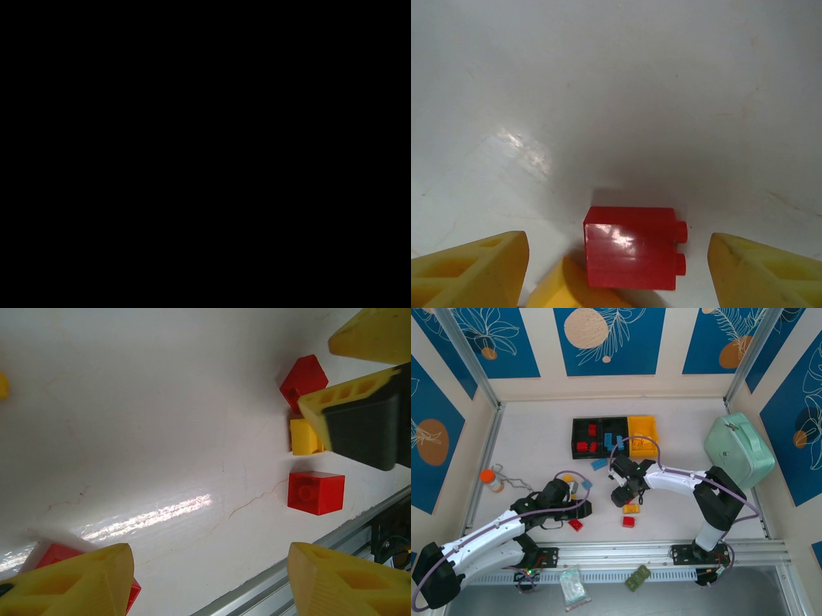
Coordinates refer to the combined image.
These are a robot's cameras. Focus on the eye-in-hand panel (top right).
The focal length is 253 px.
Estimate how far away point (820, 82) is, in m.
0.096
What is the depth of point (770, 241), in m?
0.112
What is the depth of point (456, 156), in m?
0.120
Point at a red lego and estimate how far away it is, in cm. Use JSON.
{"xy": [633, 255], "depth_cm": 10.4}
